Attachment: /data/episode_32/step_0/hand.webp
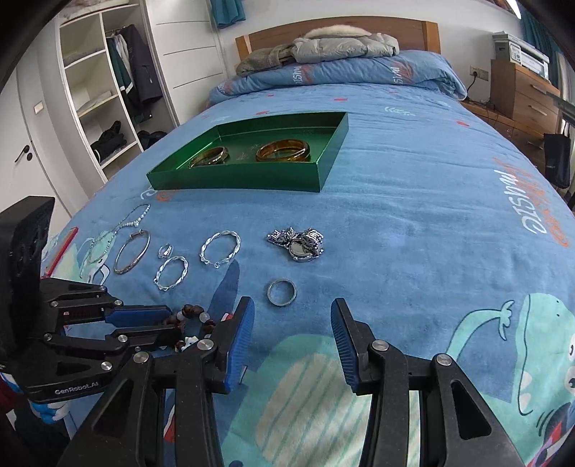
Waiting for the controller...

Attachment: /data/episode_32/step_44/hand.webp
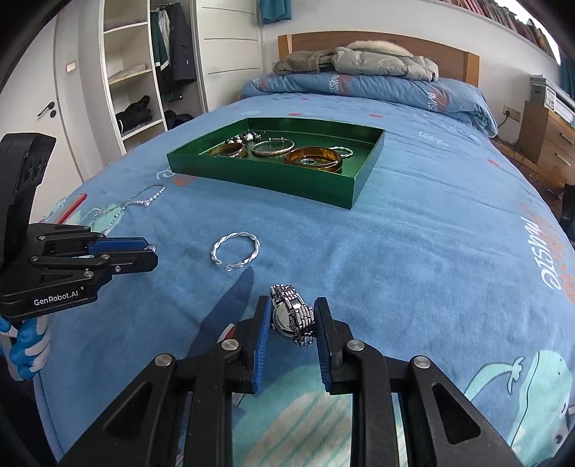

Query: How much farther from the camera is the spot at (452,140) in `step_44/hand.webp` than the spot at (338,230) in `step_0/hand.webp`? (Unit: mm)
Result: 269
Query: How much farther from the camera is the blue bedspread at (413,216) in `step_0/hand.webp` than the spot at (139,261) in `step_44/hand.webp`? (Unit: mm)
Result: 35
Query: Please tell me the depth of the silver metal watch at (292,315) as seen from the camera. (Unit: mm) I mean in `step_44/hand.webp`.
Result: 110
